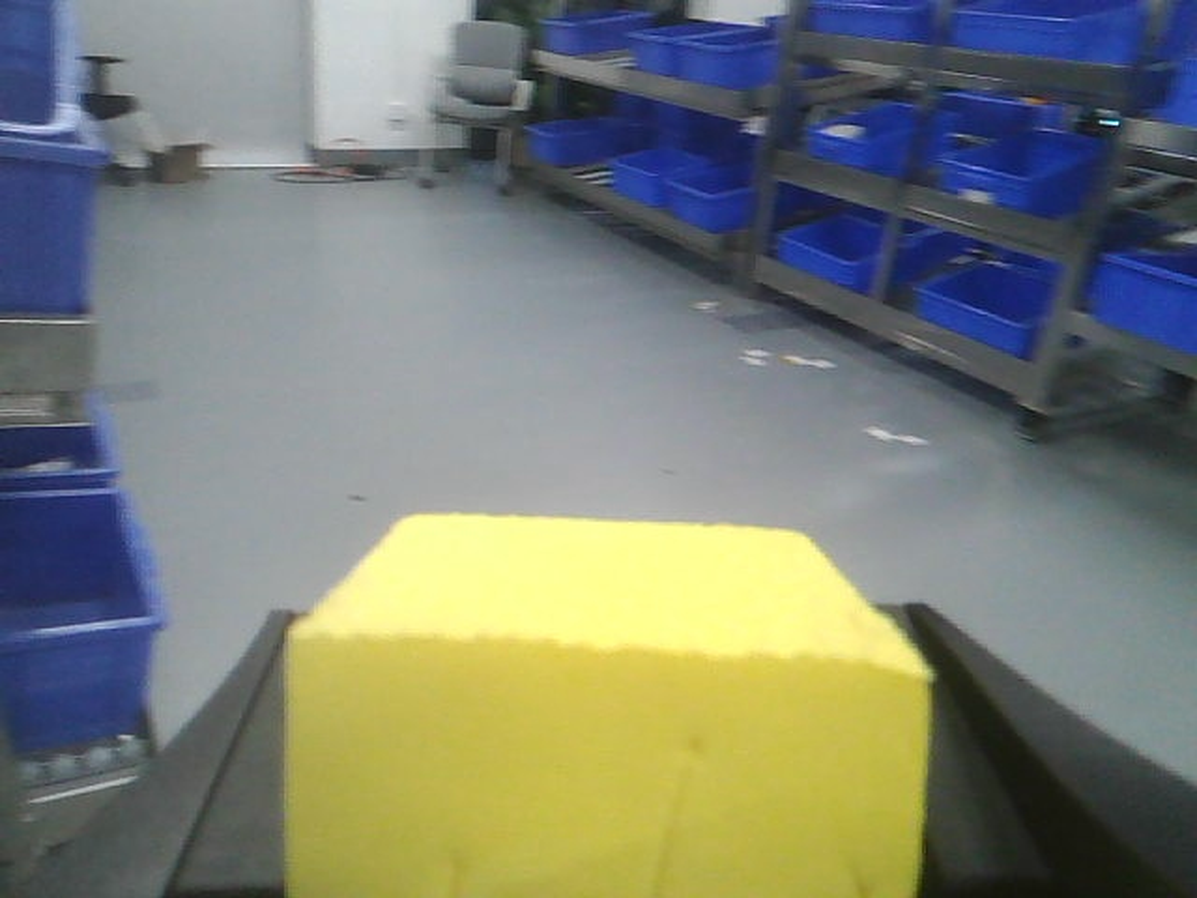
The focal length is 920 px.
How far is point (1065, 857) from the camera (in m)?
0.076
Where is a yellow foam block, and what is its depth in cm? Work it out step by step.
Position in the image: (601, 747)
Opposite edges: (287, 705), (930, 705)
Span in pixels = 930 − 287 = 643 px
Physical span ≈ 5.2 cm
Distance from the camera = focal length × physical span ÷ span in pixels = 920 × 5.2 ÷ 643 = 7.4 cm
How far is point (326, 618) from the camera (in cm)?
7.6
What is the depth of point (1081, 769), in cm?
7.9
